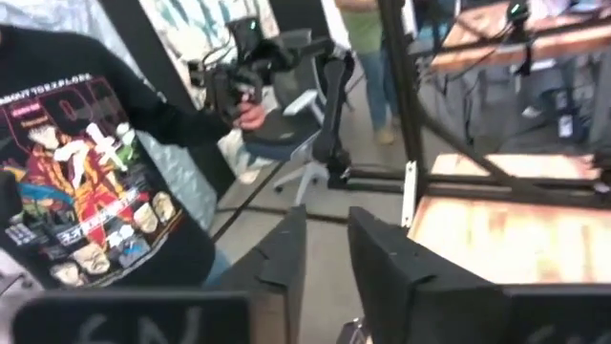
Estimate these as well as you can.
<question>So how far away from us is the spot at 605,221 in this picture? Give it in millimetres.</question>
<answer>Somewhere near 576 mm.</answer>
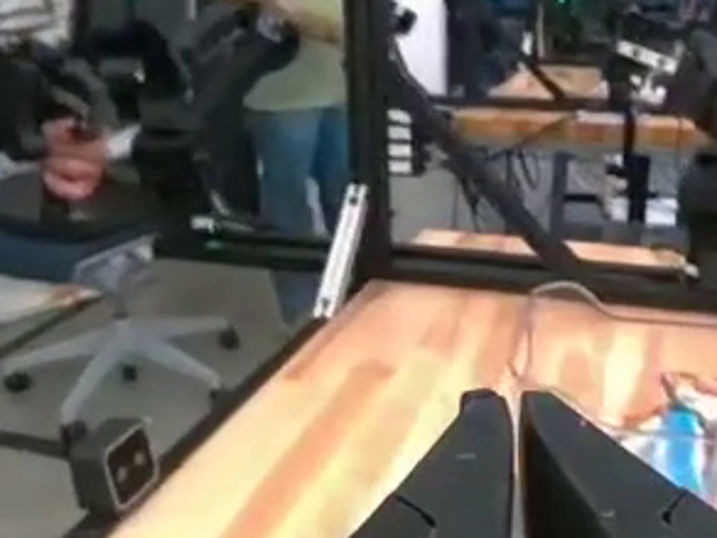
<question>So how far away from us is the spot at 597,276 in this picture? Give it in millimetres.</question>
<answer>Somewhere near 815 mm.</answer>
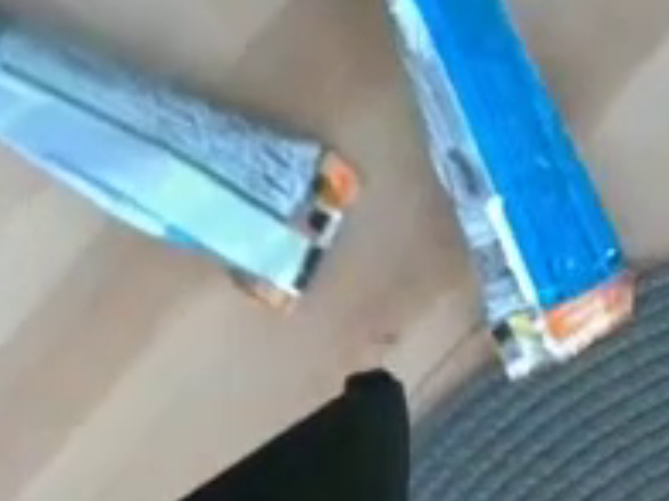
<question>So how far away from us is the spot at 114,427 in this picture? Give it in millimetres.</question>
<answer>Somewhere near 286 mm.</answer>
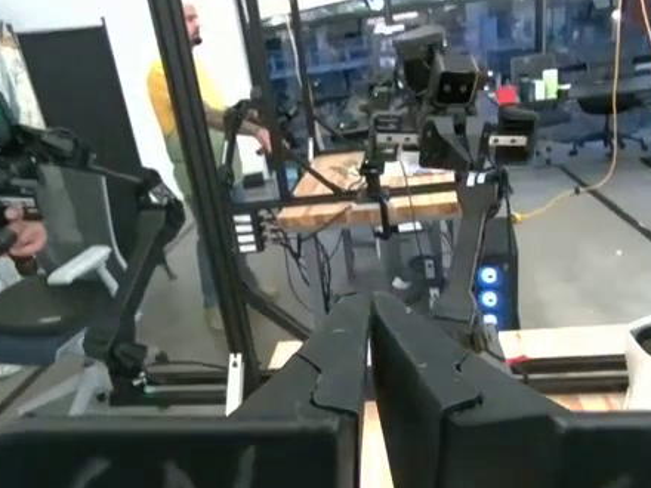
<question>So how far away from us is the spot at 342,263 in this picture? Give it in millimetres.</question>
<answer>Somewhere near 3120 mm.</answer>
